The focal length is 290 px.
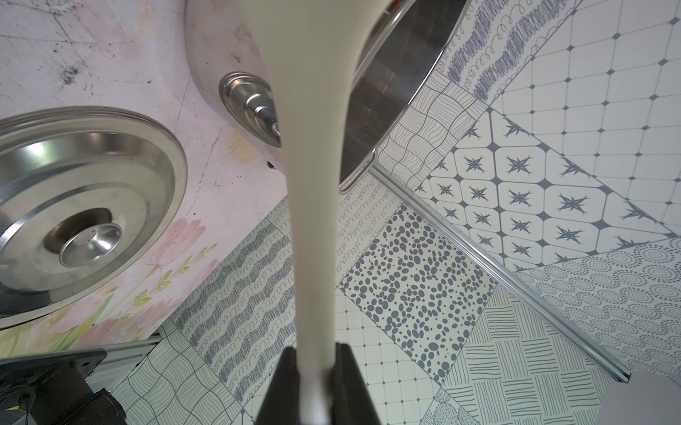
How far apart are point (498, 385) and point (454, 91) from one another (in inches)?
27.30

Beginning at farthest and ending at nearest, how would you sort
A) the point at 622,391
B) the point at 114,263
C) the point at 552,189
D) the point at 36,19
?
the point at 622,391 → the point at 552,189 → the point at 114,263 → the point at 36,19

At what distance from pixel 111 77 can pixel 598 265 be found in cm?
85.9

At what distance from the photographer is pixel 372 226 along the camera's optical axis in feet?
2.911

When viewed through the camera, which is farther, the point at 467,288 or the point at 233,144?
the point at 467,288

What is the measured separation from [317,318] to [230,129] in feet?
1.245

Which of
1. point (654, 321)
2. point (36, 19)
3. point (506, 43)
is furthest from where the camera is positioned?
point (654, 321)

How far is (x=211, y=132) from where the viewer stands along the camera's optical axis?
0.361 metres

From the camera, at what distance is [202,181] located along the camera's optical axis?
1.367 feet

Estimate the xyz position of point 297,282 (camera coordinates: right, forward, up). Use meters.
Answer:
(-0.011, 0.072, -0.016)

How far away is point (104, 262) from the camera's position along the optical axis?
1.072 ft

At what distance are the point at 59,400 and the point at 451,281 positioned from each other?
853 millimetres

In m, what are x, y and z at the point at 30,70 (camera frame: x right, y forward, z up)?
(-0.209, 0.171, 0.090)

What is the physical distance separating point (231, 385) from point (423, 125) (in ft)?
2.460

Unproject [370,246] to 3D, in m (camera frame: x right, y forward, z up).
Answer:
(0.084, 0.865, -0.092)

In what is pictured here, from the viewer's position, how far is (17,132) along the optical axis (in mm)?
184

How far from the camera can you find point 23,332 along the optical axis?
0.314 meters

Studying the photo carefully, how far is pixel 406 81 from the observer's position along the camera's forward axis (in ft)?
1.320

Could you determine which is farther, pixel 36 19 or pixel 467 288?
pixel 467 288

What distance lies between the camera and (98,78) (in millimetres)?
208

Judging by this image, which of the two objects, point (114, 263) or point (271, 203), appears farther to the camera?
point (271, 203)

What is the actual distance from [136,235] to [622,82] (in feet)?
2.156

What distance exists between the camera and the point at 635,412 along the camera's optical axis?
2.641 feet
